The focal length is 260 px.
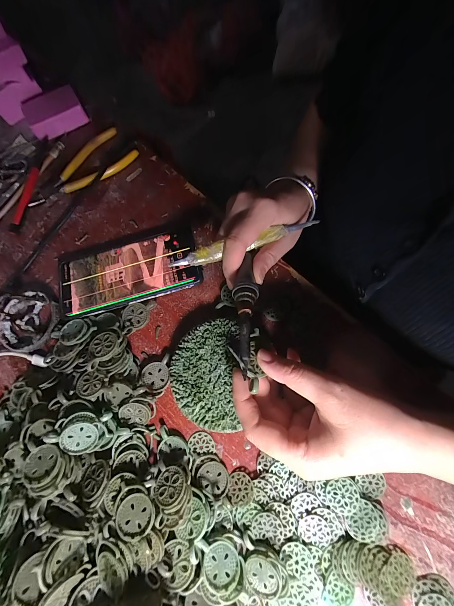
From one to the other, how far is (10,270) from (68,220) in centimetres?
9.2

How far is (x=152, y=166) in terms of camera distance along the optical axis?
351 mm

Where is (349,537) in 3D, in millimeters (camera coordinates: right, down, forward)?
(100, 190, 212)

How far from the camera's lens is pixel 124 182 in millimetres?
346

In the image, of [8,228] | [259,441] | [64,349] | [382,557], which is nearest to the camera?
[259,441]

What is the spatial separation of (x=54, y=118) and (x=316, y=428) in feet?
1.607

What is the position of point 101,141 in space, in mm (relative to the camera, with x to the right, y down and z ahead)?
(-174, -225, 363)

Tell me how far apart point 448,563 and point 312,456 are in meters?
0.169

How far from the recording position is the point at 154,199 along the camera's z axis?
1.105 ft

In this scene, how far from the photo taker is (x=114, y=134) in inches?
14.40

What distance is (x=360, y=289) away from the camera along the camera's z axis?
0.257 m

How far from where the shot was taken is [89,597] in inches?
7.59

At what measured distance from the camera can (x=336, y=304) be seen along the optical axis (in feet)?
0.906

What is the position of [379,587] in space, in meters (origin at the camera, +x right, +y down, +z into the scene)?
(0.115, 0.215, 0.197)

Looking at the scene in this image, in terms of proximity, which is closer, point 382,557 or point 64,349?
point 382,557

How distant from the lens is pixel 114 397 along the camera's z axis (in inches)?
9.90

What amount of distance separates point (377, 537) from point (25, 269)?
449 millimetres

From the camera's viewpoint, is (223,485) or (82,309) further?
(82,309)

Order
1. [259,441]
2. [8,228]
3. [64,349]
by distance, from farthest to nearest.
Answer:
1. [8,228]
2. [64,349]
3. [259,441]

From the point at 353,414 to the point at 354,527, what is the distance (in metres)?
0.122

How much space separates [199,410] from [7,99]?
48.5cm

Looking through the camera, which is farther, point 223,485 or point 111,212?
point 111,212

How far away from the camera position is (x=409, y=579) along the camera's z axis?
203 mm
